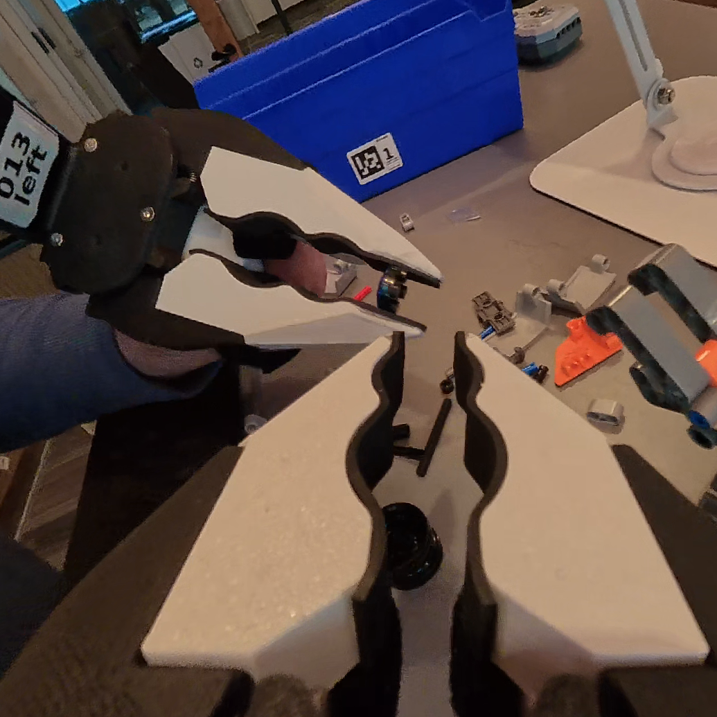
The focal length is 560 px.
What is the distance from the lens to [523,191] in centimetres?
41.1

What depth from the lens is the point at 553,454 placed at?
3.46 inches

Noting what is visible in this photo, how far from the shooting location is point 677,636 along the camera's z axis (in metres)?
0.059

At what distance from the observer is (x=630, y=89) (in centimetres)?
45.4

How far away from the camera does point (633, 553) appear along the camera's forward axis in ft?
0.227

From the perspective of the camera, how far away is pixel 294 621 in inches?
2.60

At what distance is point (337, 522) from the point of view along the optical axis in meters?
0.079
